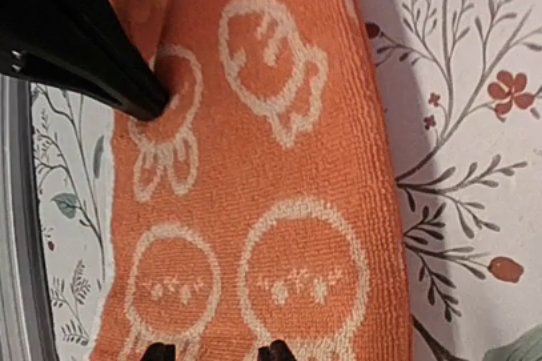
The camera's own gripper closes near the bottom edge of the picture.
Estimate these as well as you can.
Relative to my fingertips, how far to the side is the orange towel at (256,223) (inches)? Right: 0.5 inches.
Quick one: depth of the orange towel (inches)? 5.7 inches.
